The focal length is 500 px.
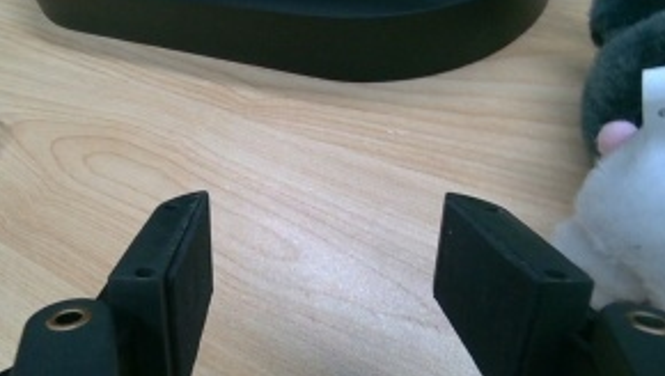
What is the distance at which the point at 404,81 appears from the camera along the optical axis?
0.204 m

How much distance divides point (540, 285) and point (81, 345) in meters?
0.062

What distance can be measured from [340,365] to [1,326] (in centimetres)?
10.9

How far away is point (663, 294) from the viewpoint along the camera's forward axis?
10.9cm

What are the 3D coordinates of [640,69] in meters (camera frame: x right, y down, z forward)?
(0.080, -0.030, 0.139)

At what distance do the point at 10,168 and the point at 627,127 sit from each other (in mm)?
217

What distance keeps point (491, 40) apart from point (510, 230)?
13.6 cm

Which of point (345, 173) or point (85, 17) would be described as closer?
point (345, 173)

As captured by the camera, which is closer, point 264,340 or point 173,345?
point 173,345

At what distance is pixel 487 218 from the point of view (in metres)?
0.092

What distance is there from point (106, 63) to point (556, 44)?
200 mm

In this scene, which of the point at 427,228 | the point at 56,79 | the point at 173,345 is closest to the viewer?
the point at 173,345

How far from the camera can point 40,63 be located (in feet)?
0.798

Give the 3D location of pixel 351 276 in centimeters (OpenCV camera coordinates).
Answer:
(0.6, 2.7, 15.0)

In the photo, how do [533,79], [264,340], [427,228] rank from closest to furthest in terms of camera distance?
1. [264,340]
2. [427,228]
3. [533,79]

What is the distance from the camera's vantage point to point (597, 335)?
0.230 ft

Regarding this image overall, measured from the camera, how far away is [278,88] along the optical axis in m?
0.210

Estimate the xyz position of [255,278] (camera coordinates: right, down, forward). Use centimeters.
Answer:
(-2.4, 2.8, 15.2)

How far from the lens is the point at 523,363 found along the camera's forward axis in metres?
0.076

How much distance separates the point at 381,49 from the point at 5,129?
16.8 cm

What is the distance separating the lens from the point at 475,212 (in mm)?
94

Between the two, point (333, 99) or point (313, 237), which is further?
point (333, 99)

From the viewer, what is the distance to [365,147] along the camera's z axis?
183mm
